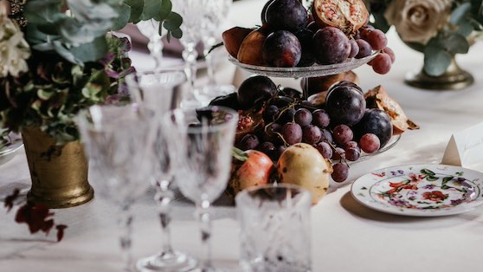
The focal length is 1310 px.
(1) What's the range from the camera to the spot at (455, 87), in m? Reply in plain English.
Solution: About 1.91m from the camera.
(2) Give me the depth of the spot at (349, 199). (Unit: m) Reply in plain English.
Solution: About 1.49m from the camera.
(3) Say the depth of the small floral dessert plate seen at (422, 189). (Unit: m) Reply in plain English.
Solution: It's 1.49m away.
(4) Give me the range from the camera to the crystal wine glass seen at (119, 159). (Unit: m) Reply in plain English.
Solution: The camera is 1.24m from the crystal wine glass seen at (119, 159).
